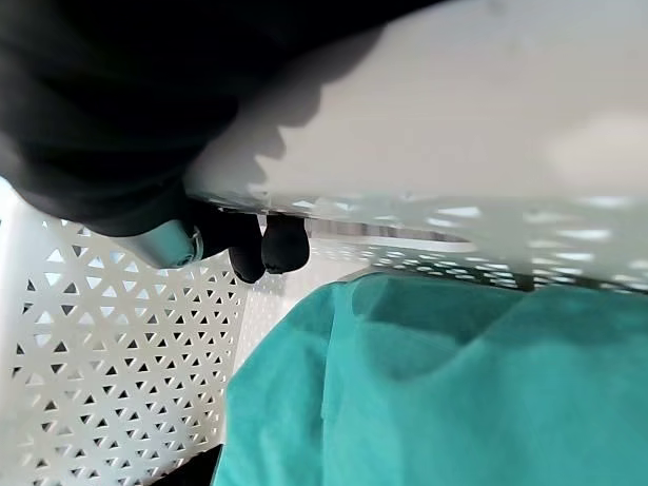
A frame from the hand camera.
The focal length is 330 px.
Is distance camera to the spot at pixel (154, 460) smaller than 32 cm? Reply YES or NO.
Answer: YES
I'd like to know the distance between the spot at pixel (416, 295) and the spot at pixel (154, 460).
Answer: A string stretched from the spot at pixel (416, 295) to the spot at pixel (154, 460) would measure 22.1 cm.
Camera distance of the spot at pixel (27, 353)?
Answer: Along the camera's viewing axis, the spot at pixel (27, 353) is 14.5 cm out.
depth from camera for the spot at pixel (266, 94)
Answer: The spot at pixel (266, 94) lies at roughly 6.5 cm from the camera.
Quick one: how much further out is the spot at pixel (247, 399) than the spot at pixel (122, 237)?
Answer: Depth-wise, the spot at pixel (247, 399) exceeds the spot at pixel (122, 237) by 6.8 cm.
